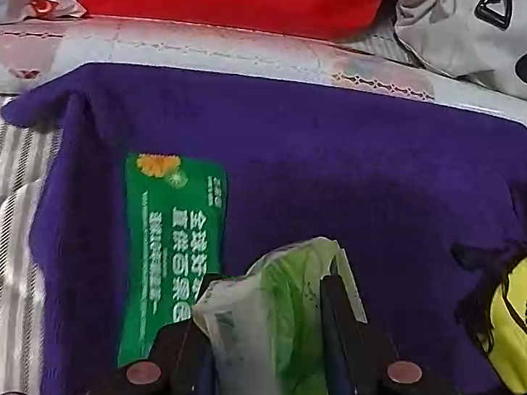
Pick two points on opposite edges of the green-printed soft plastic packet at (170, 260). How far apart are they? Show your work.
Real size ≈ 4.3 cm
Endpoints: (129, 259), (219, 262)
Size in pixels = √((219 - 129)² + (262 - 259)²) = 90 px
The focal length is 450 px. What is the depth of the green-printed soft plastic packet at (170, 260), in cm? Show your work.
Distance from the camera = focal length · real size / size in pixels = 450 · 4.3 / 90 = 21.5 cm
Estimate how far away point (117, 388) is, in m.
0.072
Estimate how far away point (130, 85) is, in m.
0.221
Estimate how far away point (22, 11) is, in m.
0.239
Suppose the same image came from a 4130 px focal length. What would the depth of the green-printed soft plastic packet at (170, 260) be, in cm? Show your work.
Distance from the camera = focal length · real size / size in pixels = 4130 · 4.3 / 90 = 197.3 cm
